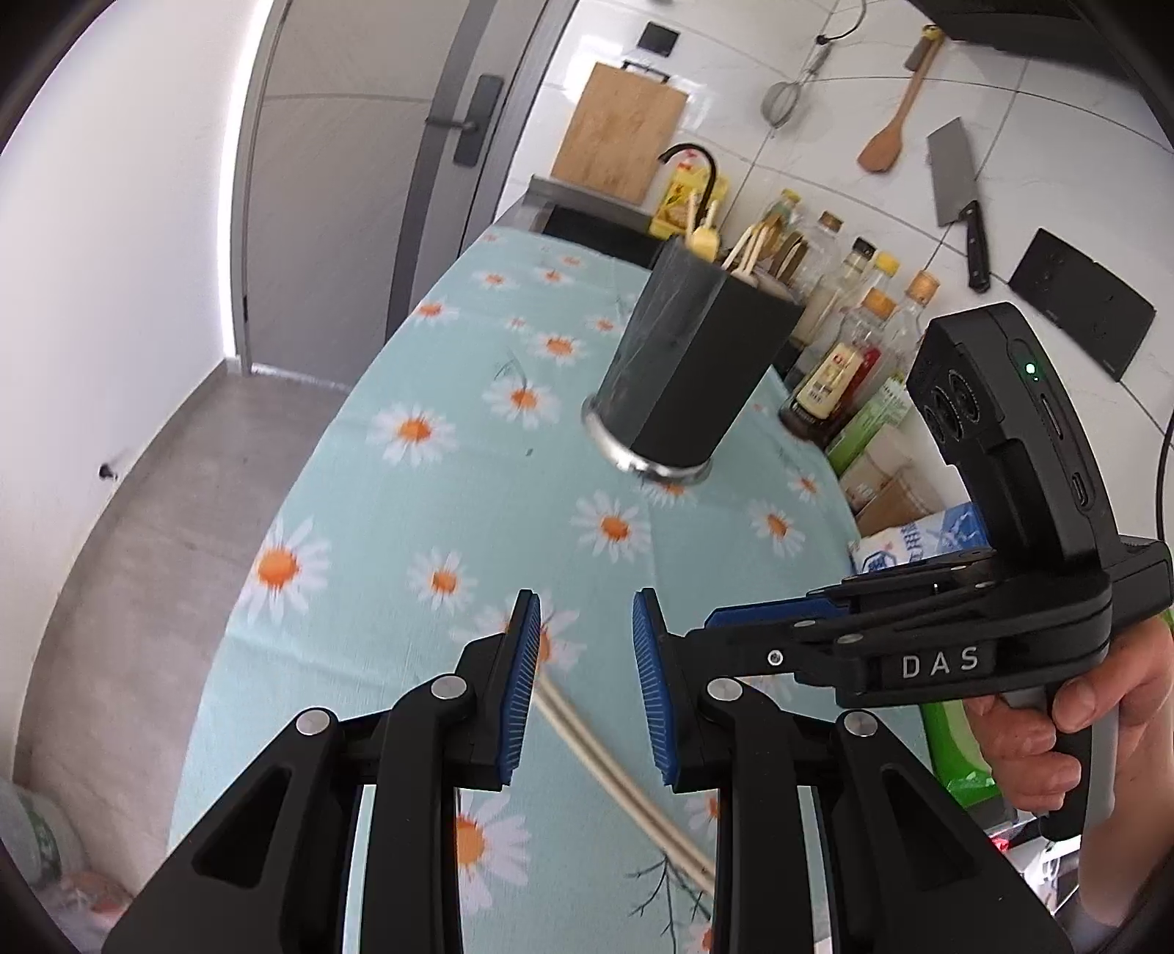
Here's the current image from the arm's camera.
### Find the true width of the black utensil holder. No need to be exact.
10cm

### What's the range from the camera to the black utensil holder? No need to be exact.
29cm

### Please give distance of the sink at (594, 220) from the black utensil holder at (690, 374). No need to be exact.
95cm

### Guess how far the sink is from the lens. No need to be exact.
101cm

